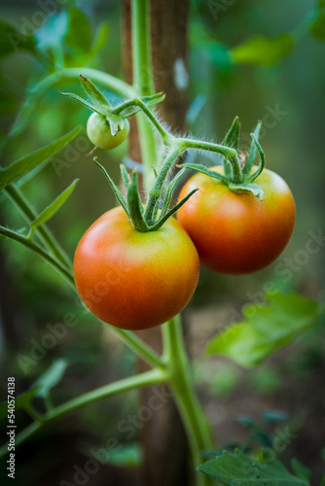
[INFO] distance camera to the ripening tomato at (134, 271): 287 mm
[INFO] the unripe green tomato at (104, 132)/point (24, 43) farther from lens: Point (24, 43)
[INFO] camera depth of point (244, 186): 315 mm
